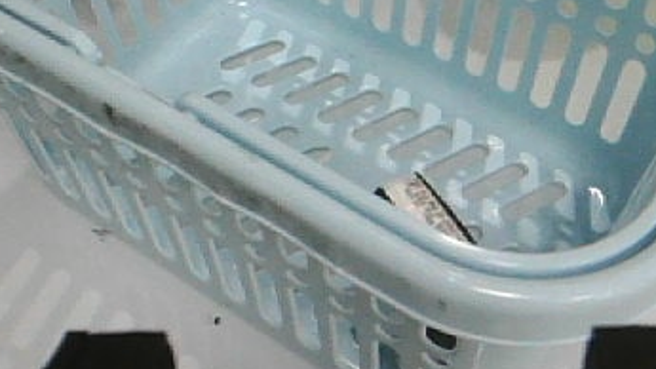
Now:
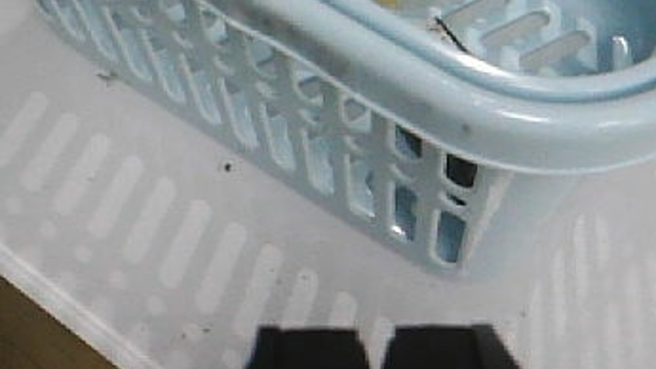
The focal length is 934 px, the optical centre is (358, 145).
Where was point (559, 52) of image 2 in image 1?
[538, 202]
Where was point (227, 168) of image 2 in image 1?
[216, 321]
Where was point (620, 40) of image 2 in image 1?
[596, 192]
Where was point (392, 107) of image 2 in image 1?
[374, 282]
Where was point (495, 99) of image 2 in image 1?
[468, 276]
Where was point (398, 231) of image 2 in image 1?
out of view
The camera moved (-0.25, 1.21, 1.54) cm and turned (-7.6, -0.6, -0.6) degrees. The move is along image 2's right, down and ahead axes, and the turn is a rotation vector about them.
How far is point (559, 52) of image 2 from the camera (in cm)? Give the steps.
Match in image 1: (538, 202)
Lens distortion: small
With the camera's turn undone = (538, 202) rotated by (7.6, 0.6, 0.6) degrees = (548, 80)
Shift in y = 80 - 52 = 28 px
Pixels from centre = 80 - 145 = -65 px
Depth = (focal length * move down - pixels from centre * move ahead) / shift = (934 * 1.21 - (-65) * 1.54) / 28 = (1130.14 - (-100.1)) / 28 = 1230.24 / 28 = 43.9 cm
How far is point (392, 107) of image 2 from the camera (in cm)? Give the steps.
Match in image 1: (374, 282)
Lens distortion: small
With the camera's turn undone = (374, 282) rotated by (7.6, 0.6, 0.6) degrees = (383, 157)
Shift in y = 157 - 107 = 50 px
Pixels from centre = 157 - 145 = 12 px
Depth = (focal length * move down - pixels from centre * move ahead) / shift = (934 * 1.21 - 12 * 1.54) / 50 = (1130.14 - 18.48) / 50 = 1111.66 / 50 = 22.2 cm
